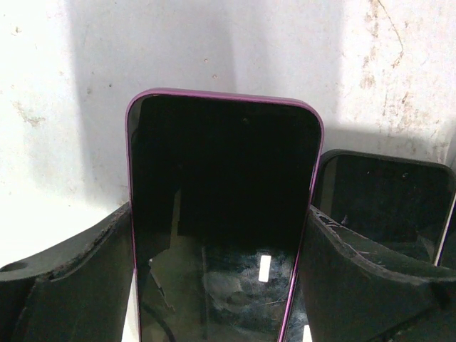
Question: How much left-right adjustment before the fingers are lined up with the phone at (225, 147)?
Answer: right: 0.3cm

Question: Please report the distance between the lens and the phone at (225, 147).
a) 19.0cm b) 12.1cm
Answer: b

